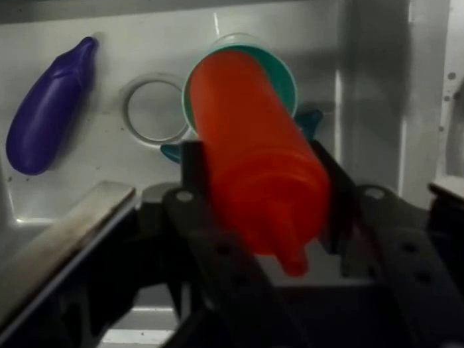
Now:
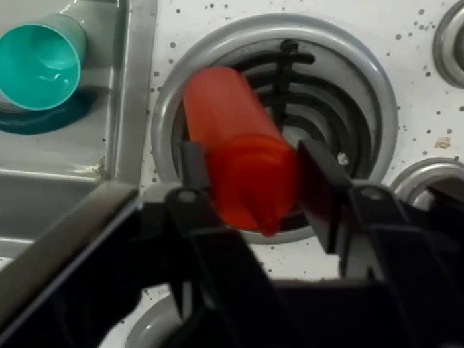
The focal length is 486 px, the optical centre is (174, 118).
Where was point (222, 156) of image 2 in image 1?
moved
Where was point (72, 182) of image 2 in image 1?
hidden
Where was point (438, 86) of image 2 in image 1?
out of view
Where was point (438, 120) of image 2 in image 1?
out of view
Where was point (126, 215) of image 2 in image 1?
on the gripper
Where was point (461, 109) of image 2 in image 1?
out of view
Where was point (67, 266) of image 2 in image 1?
on the gripper
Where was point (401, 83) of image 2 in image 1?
out of view
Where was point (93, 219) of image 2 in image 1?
on the gripper
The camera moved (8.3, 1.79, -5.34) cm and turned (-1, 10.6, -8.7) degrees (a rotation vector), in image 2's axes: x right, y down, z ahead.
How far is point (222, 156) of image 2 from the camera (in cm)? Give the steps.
Same point in image 1: it moved, so can't triangulate
Depth by eye ≈ 16.3 cm
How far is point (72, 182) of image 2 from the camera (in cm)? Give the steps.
Same point in image 1: hidden, so can't triangulate
Depth by eye ≈ 35.5 cm
